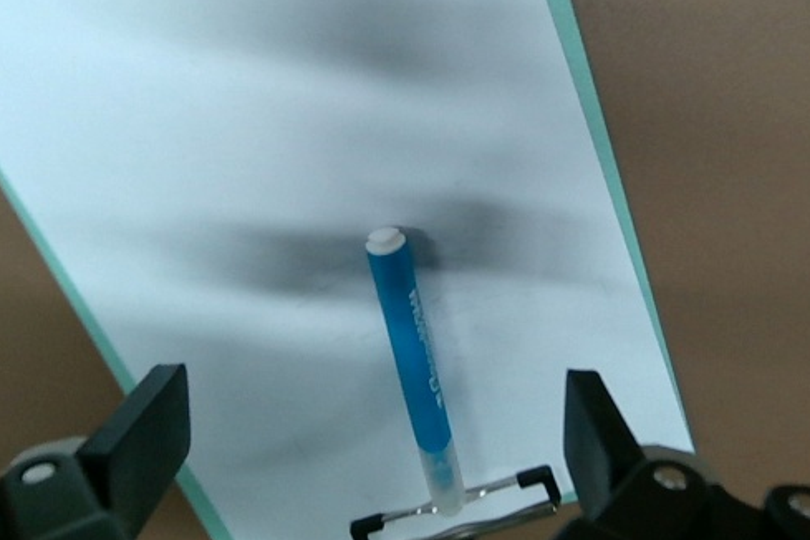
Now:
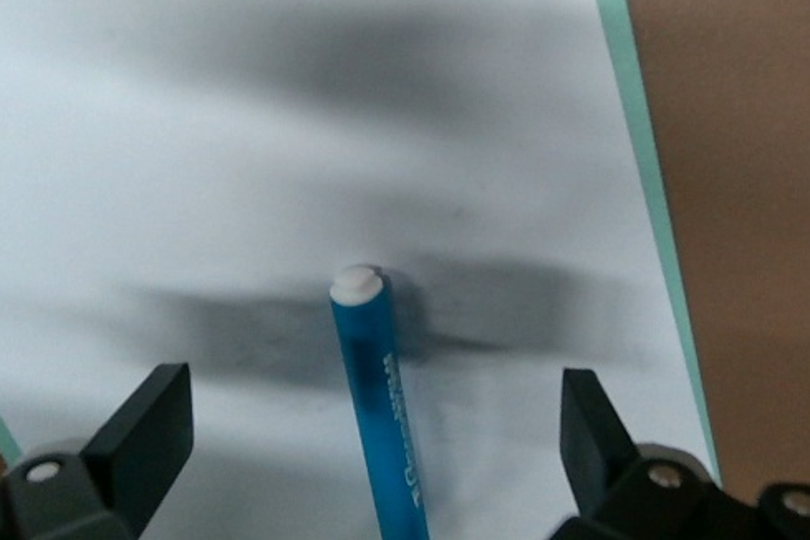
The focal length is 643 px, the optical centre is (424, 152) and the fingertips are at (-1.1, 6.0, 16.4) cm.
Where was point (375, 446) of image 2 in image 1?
[404, 359]
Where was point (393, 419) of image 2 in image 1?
[418, 340]
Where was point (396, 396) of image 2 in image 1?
[420, 323]
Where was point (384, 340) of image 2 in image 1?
[409, 280]
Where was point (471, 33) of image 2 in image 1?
[449, 14]
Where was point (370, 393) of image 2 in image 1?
[398, 312]
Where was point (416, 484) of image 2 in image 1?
[439, 389]
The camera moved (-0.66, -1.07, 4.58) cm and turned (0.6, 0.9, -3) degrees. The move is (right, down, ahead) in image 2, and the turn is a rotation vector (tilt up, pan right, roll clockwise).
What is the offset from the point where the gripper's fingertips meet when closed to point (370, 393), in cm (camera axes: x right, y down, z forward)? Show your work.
Same point in image 1: (398, 312)
Lens distortion: small
Without the rotation = (398, 312) rotated by (-0.6, -0.9, 3) degrees = (379, 317)
Shift in y = 317 - 393 = -76 px
Pixels from centre = 317 - 152 = 165 px
Depth = (focal length * move down - pixels from centre * move ahead) / shift = (643 * (-1.07) - 165 * 4.58) / (-76) = (-688.01 - 755.7) / (-76) = -1443.71 / (-76) = 19.0 cm
Right of the camera = (x - centre x) * depth / focal length = (370 - 424) * 19.0 / 643 = -1.6 cm
Down from the camera = (y - centre y) * depth / focal length = (393 - 152) * 19.0 / 643 = 7.1 cm
Offset = (right, down, depth) - fingertips = (-1.6, 7.1, 19.0) - (-1.1, 6.0, 16.4) = (-0.5, 1.1, 2.6) cm
Between the fingers? no
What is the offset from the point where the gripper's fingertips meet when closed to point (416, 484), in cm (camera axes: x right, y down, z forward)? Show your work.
Same point in image 1: (439, 389)
Lens distortion: small
Without the rotation = (439, 389) rotated by (-0.6, -0.9, 3) degrees = (416, 397)
Shift in y = 397 - 484 = -87 px
Pixels from centre = 397 - 152 = 245 px
Depth = (focal length * move down - pixels from centre * move ahead) / shift = (643 * (-1.07) - 245 * 4.58) / (-87) = (-688.01 - 1122.1) / (-87) = -1810.11 / (-87) = 20.8 cm
Right of the camera = (x - centre x) * depth / focal length = (416 - 424) * 20.8 / 643 = -0.3 cm
Down from the camera = (y - centre y) * depth / focal length = (484 - 152) * 20.8 / 643 = 10.7 cm
Offset = (right, down, depth) - fingertips = (-0.3, 10.7, 20.8) - (-1.1, 6.0, 16.4) = (0.8, 4.7, 4.4) cm
Between the fingers? no
